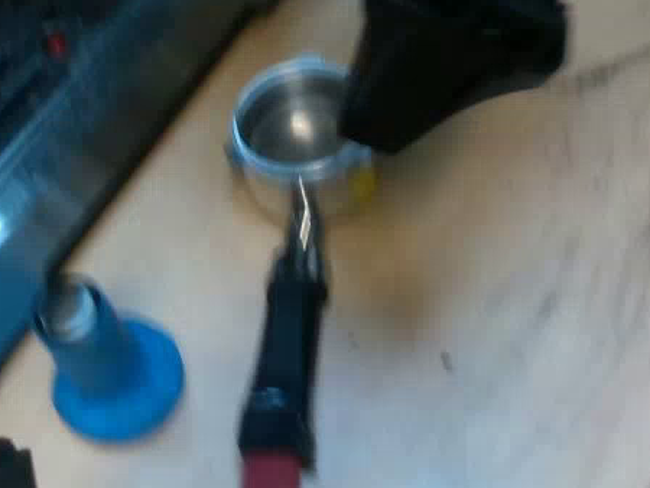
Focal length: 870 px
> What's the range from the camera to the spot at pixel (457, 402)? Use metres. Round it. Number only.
0.34
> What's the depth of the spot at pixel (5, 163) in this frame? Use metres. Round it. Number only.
0.34
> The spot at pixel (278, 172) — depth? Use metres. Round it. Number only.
0.35
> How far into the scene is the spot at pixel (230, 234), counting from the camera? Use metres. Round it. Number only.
0.38
